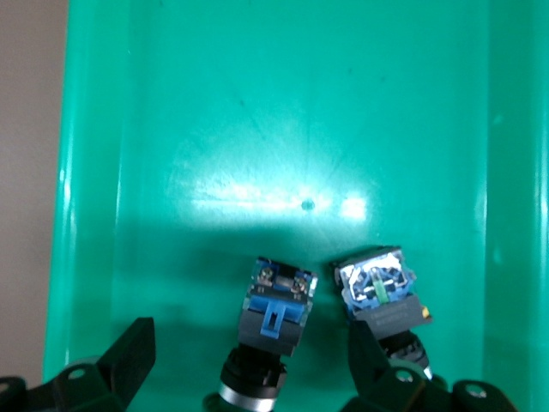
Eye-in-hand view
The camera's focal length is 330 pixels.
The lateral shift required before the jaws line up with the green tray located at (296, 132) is twenty-two millimetres right.
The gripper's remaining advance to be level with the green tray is thirty-eight millimetres.
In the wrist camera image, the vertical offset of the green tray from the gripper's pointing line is ninety-nine millimetres up.
